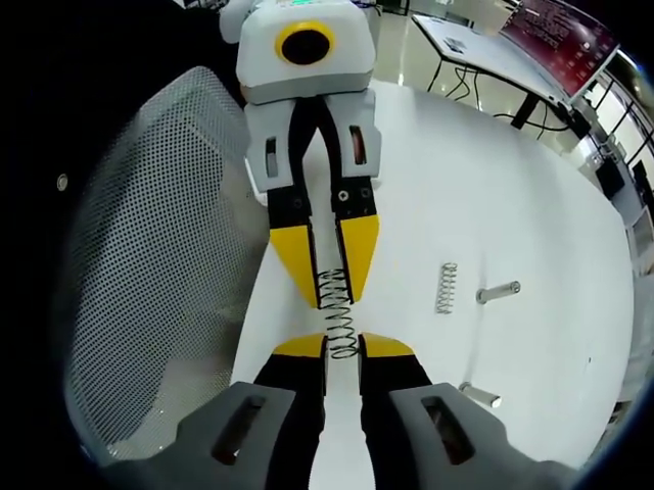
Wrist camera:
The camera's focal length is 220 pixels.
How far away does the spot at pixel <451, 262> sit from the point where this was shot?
8.0 in
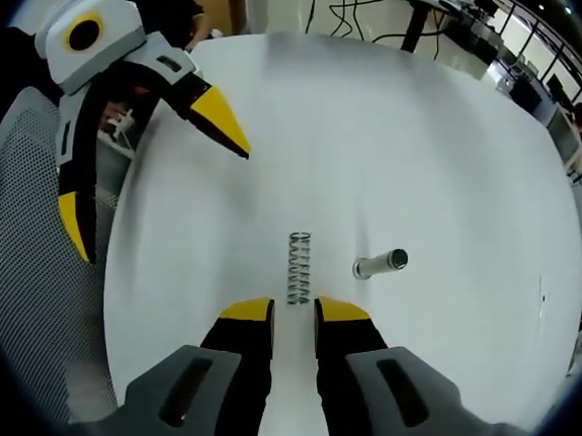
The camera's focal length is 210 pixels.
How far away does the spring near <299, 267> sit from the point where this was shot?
6.0 in
